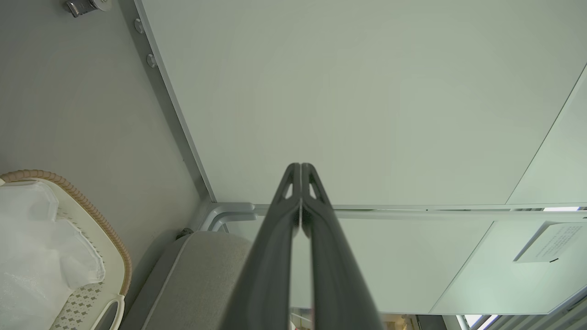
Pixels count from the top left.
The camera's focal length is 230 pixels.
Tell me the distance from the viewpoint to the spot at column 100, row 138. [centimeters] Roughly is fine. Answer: 50 cm
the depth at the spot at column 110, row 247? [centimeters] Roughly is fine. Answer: 39 cm
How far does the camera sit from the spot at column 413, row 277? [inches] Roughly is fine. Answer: 40 in
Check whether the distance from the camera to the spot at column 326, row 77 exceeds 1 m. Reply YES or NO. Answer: NO
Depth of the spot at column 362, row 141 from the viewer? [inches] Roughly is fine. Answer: 26 in
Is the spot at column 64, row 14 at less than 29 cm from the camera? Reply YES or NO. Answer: NO
